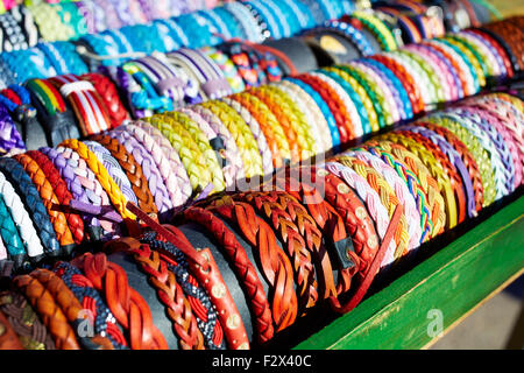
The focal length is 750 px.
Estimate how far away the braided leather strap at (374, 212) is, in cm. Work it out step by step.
Opposite edges: (330, 161), (391, 262)
True size ≈ 5.6 cm
Apparent size = sqrt((391 - 330)^2 + (262 - 161)^2) = 118 px
Distance = focal length * true size / apparent size = 750 * 5.6 / 118 = 35.6 cm
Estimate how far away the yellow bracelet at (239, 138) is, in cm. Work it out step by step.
Opposite edges: (216, 100), (261, 174)
True size ≈ 4.9 cm
Apparent size = sqrt((261 - 216)^2 + (174 - 100)^2) = 87 px
Distance = focal length * true size / apparent size = 750 * 4.9 / 87 = 42.2 cm
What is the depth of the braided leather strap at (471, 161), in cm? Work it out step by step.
Opposite edges: (435, 113), (495, 198)
True size ≈ 5.9 cm
Apparent size = sqrt((495 - 435)^2 + (198 - 113)^2) = 104 px
Distance = focal length * true size / apparent size = 750 * 5.9 / 104 = 42.5 cm
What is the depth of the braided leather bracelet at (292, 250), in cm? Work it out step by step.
Opposite edges: (249, 192), (311, 307)
True size ≈ 5.8 cm
Apparent size = sqrt((311 - 249)^2 + (307 - 192)^2) = 131 px
Distance = focal length * true size / apparent size = 750 * 5.8 / 131 = 33.2 cm
